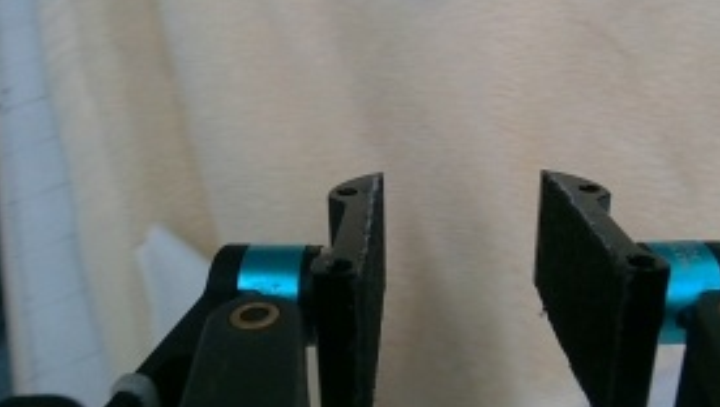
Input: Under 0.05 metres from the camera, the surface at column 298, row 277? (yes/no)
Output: no
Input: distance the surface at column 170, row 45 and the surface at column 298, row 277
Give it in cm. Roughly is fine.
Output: Approximately 16 centimetres.
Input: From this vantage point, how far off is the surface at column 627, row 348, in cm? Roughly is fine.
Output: Its depth is about 7 centimetres.
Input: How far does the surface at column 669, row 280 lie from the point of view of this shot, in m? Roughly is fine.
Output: Roughly 0.07 metres.
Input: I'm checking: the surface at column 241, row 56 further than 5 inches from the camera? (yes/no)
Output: yes
